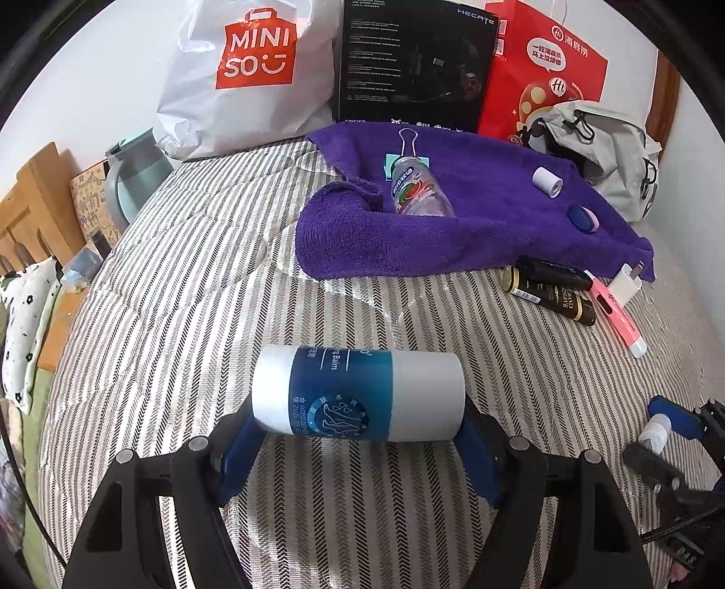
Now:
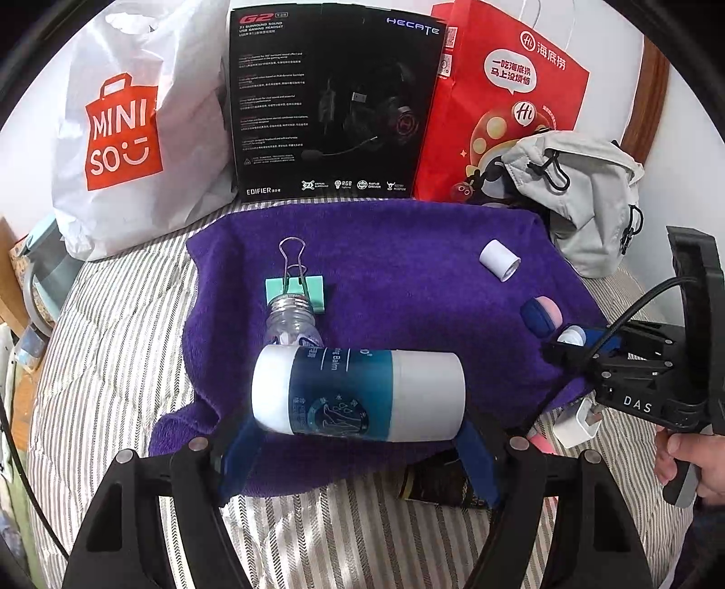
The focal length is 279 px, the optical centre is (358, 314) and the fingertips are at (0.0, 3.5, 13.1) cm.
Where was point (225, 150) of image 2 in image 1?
[331, 86]
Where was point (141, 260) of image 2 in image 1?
[249, 158]
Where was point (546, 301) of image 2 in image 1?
[586, 209]
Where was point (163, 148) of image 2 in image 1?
[295, 66]
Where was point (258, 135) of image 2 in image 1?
[361, 78]
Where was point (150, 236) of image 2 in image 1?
[257, 142]
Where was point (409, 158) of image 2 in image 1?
[474, 113]
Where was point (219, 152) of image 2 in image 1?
[328, 86]
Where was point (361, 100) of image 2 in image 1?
[440, 64]
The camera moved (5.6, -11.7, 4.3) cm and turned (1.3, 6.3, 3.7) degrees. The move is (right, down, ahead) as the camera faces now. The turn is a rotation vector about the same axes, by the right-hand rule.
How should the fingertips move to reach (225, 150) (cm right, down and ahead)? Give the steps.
Match in image 1: (331, 86)
Lens distortion: too large to triangulate
Depth by eye ≈ 23.0 cm
Right of the camera ≈ -13.9 cm
Down from the camera ≈ -17.1 cm
From the fingertips = (right, down, depth) − fingertips = (-13.9, -17.1, 23.0) − (0.0, 3.5, 13.1) = (-13.9, -20.6, 9.9) cm
Between the fingers? no
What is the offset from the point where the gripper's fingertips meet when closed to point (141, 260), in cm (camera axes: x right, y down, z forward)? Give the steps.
Match in image 1: (249, 158)
Lens distortion: too large to triangulate
Depth by eye ≈ 22.3 cm
Right of the camera ≈ -22.8 cm
Down from the camera ≈ -5.7 cm
From the fingertips = (right, down, depth) − fingertips = (-22.8, -5.7, 22.3) − (0.0, 3.5, 13.1) = (-22.8, -9.2, 9.2) cm
Between the fingers? no
